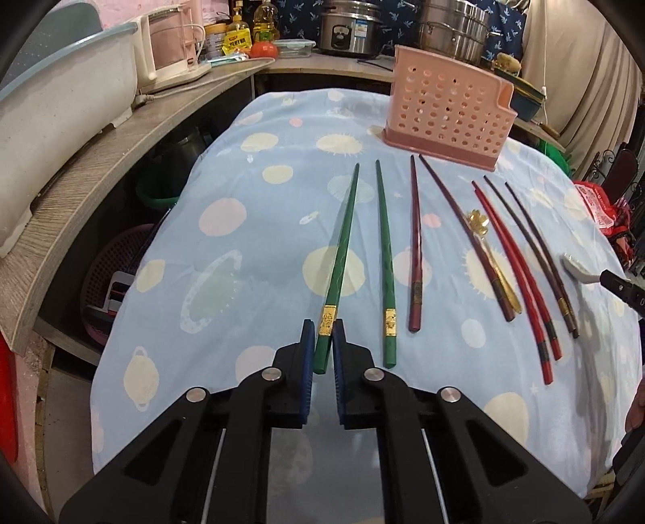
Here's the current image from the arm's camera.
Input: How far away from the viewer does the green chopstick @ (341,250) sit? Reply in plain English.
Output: About 19.7 cm.
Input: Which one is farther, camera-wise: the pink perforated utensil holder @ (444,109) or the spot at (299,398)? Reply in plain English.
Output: The pink perforated utensil holder @ (444,109) is the farther one.
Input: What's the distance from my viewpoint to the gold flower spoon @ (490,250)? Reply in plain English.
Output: Depth: 20.8 cm.
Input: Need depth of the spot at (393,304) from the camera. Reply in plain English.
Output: Its depth is about 16.8 cm.
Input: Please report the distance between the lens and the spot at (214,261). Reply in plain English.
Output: 18.4 cm or so.
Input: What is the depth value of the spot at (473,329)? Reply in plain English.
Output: 15.9 cm, roughly.
